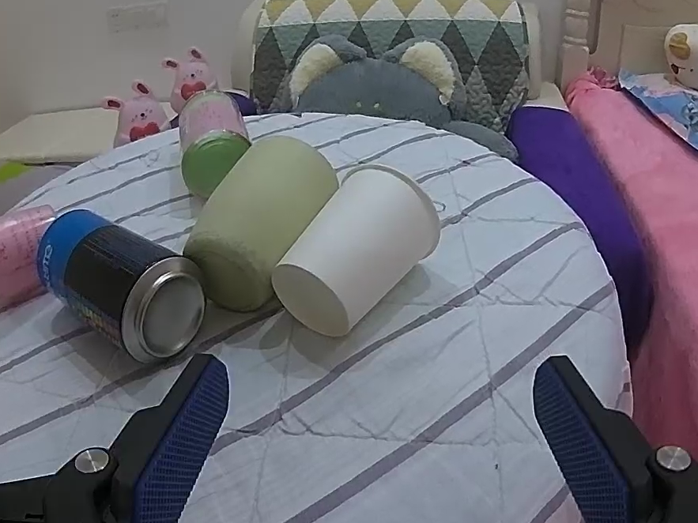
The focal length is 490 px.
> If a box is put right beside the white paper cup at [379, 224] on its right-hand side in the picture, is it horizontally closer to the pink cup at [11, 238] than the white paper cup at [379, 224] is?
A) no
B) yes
A)
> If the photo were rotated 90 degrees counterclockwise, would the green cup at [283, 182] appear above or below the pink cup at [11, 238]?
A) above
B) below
A)
